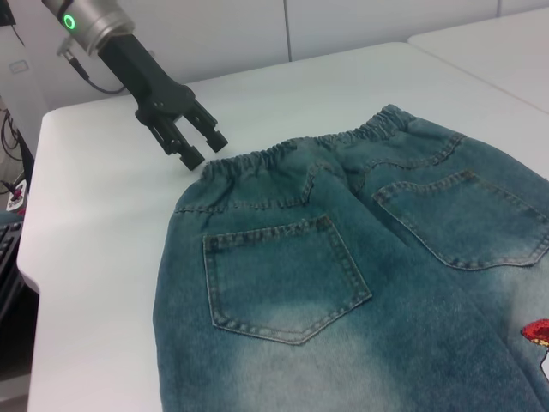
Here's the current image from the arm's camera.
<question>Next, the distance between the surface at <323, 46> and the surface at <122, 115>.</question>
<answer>34.6 cm</answer>
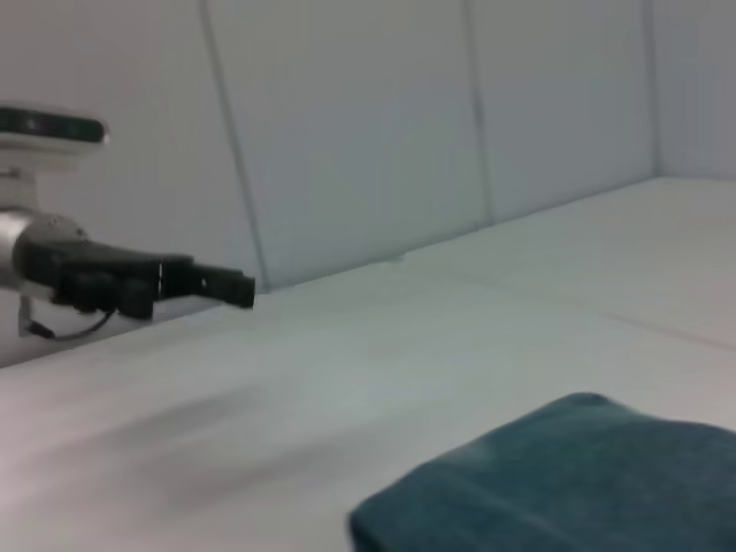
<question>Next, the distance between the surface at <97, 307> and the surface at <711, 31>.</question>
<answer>100.8 cm</answer>
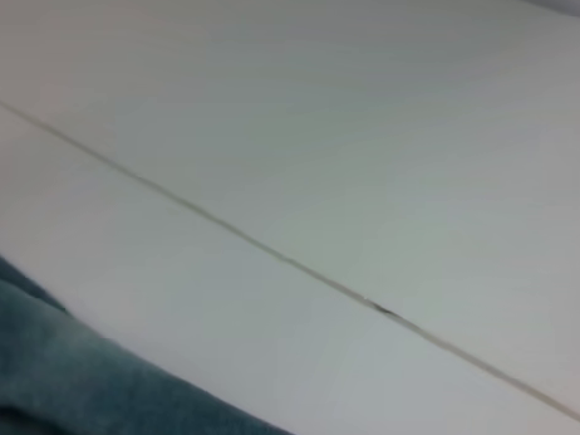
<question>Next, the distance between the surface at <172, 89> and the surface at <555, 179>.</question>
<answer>29.1 cm</answer>
